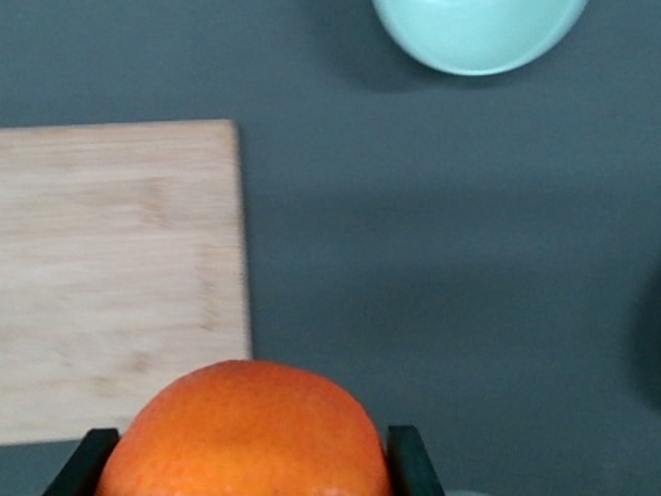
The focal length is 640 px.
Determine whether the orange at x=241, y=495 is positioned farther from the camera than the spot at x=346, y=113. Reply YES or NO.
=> NO.
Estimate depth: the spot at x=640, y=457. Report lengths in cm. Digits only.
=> 59.1
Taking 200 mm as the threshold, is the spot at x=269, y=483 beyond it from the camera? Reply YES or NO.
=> NO.
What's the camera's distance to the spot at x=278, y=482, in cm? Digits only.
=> 11.2
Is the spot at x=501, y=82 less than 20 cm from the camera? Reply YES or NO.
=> NO.
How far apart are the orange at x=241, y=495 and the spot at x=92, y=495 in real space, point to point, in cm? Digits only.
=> 4.1
